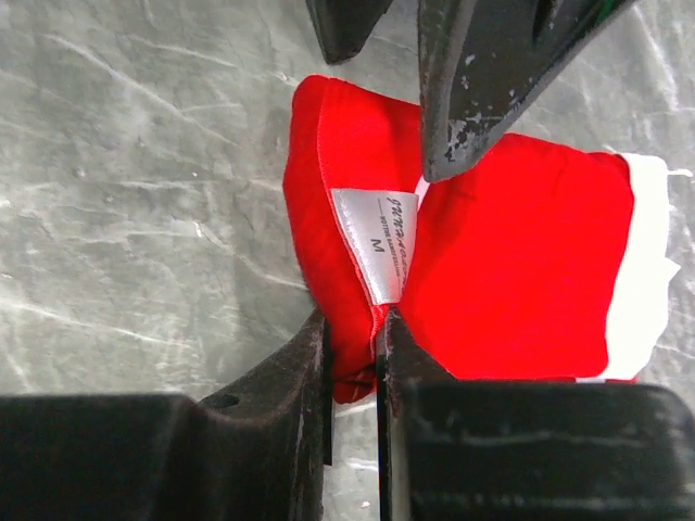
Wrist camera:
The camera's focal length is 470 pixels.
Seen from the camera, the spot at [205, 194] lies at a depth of 146 mm.
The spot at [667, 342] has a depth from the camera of 224 mm.
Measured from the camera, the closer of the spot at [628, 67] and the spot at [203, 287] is the spot at [203, 287].
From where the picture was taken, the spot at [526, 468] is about 30 mm away.
